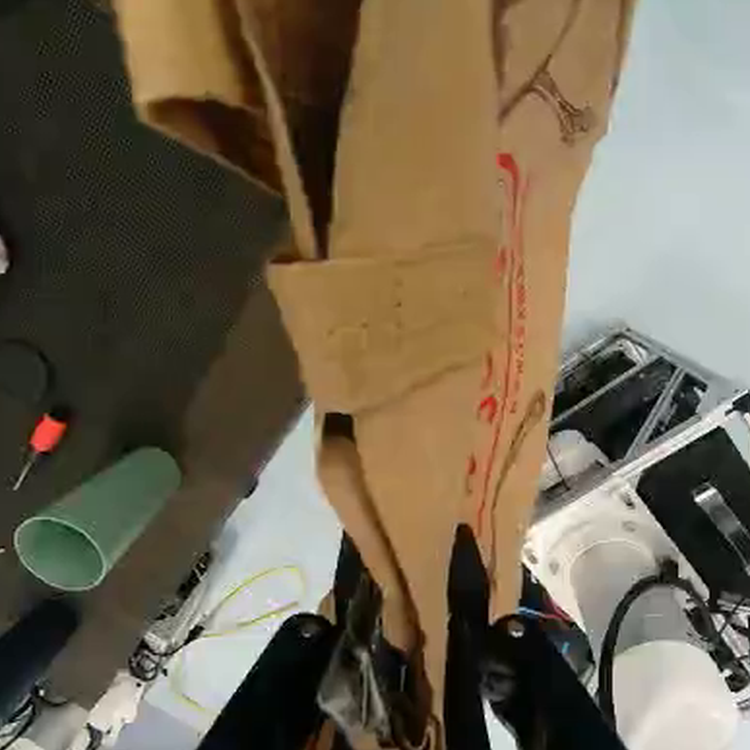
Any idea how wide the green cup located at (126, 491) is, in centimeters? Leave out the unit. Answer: 8.3
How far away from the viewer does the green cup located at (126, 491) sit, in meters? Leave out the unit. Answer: 0.502
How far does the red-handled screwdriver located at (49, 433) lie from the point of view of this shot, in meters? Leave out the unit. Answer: 0.567
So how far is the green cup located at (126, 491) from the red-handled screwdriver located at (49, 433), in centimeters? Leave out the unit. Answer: 16.3
